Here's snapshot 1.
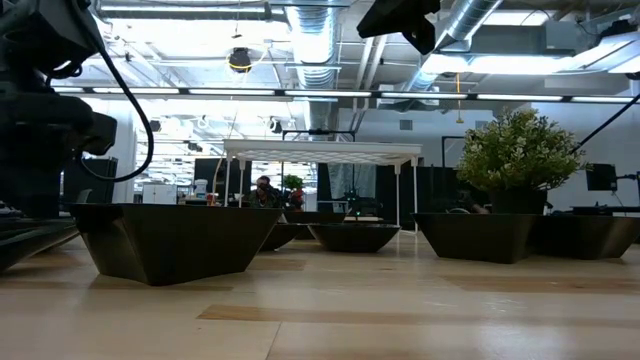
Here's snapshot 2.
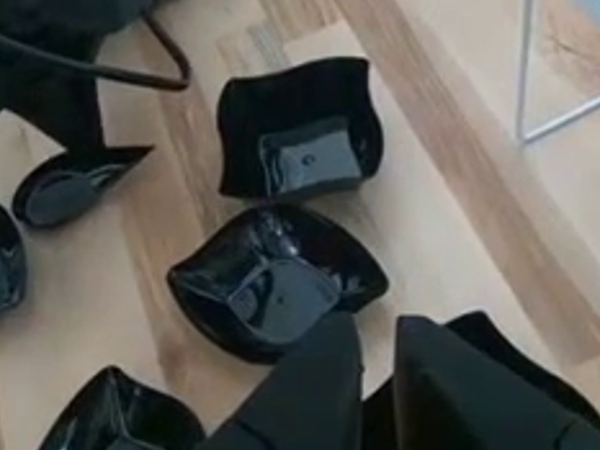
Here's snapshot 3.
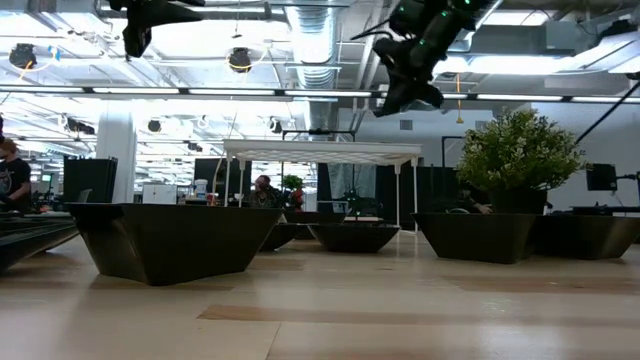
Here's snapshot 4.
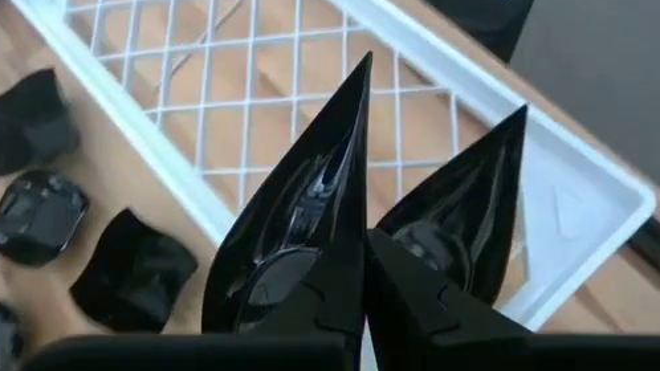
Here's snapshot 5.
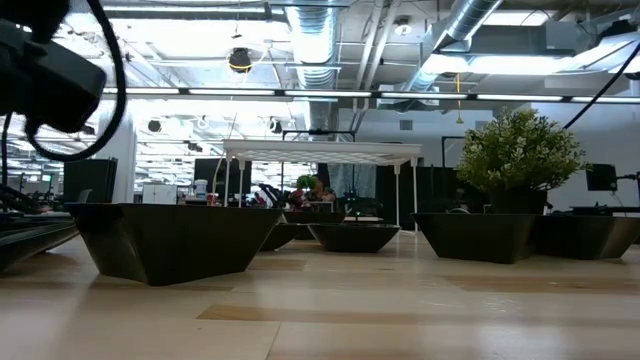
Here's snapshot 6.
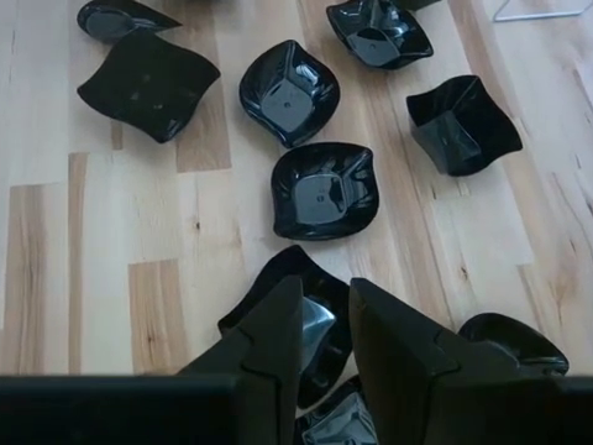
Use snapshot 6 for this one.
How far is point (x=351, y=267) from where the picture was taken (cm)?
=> 33.3 centimeters or so.
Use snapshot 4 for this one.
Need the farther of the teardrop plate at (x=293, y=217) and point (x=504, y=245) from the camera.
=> Farther: point (x=504, y=245)
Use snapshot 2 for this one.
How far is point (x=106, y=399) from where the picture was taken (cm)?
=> About 37.9 centimeters.
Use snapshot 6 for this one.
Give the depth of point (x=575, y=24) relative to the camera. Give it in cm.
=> Looks like 46.0 centimeters.
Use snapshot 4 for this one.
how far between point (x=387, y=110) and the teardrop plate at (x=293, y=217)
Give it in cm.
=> approx 8.9 centimeters
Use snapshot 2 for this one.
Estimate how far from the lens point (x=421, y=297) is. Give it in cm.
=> I'd estimate 40.6 centimeters.
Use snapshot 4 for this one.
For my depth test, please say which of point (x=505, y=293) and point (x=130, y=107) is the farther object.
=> Point (x=130, y=107) is further.
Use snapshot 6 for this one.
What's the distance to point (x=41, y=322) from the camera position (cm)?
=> About 28.5 centimeters from the camera.
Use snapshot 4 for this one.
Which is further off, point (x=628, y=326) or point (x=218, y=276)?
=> The farther one is point (x=628, y=326).
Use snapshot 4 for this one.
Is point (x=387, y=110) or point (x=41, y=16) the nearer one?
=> Going with point (x=387, y=110).
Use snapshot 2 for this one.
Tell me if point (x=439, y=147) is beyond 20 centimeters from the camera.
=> yes
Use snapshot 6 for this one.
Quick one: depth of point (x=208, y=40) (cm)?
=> 37.6 centimeters or so.
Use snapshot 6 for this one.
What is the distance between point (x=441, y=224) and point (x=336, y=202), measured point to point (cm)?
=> Looks like 10.4 centimeters.
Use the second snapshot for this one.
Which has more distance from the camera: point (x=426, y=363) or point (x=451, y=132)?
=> That's point (x=451, y=132).
